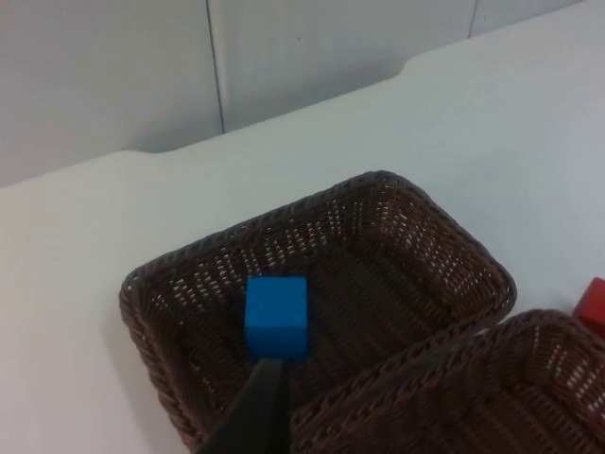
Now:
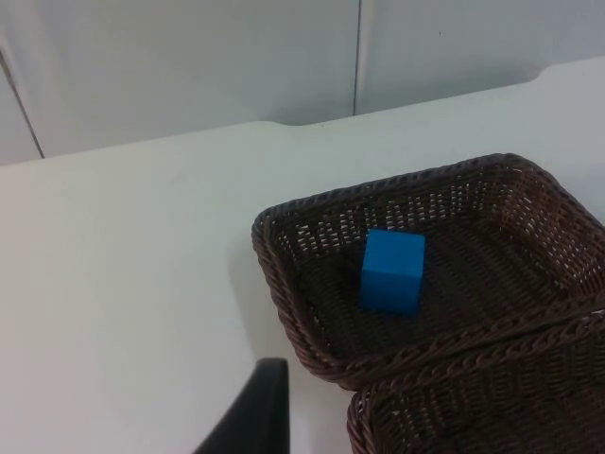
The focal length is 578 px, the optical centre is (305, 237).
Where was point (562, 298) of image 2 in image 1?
[446, 317]
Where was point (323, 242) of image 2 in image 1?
[203, 292]
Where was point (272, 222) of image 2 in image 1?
[141, 285]
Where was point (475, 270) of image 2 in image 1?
[362, 296]
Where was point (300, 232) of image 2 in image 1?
[175, 287]
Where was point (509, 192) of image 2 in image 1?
[385, 209]
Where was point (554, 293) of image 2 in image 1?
[438, 310]
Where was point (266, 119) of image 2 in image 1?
[127, 149]
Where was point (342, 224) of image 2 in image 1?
[221, 270]
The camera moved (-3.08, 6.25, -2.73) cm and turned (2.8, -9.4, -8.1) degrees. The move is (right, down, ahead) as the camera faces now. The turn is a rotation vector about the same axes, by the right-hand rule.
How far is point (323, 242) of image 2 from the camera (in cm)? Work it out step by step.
Match in image 1: (203, 292)
Lens distortion: small
Without the rotation = (203, 292) rotated by (-2.8, 9.4, 8.1) degrees = (290, 311)
Disparity in y = 311 - 242 = 69 px
Pixels from centre = 311 - 237 = 74 px
Depth = (focal length * move down - pixels from centre * move ahead) / disparity = (578 * 6.25 - 74 * (-2.73)) / 69 = (3612.5 - (-202.02)) / 69 = 3814.52 / 69 = 55.3 cm
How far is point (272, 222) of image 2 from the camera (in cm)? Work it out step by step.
Match in image 1: (141, 285)
Lens distortion: small
Without the rotation = (141, 285) rotated by (-2.8, 9.4, 8.1) degrees = (232, 295)
Disparity in y = 295 - 222 = 73 px
Pixels from centre = 295 - 237 = 58 px
Depth = (focal length * move down - pixels from centre * move ahead) / disparity = (578 * 6.25 - 58 * (-2.73)) / 73 = (3612.5 - (-158.34)) / 73 = 3770.84 / 73 = 51.7 cm
